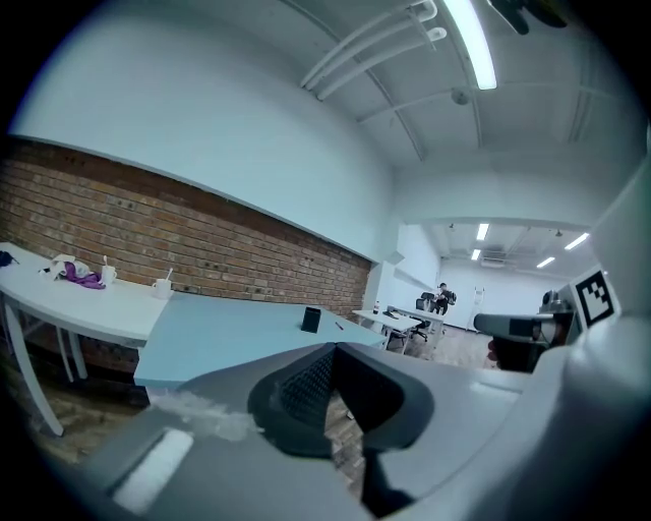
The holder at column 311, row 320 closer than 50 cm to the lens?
Nope.
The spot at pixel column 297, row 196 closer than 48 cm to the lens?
Nope.
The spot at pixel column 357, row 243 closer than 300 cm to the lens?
Yep.
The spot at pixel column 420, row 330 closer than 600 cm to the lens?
Yep.
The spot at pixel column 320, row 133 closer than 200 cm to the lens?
Yep.
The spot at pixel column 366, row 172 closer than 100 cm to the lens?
Nope.
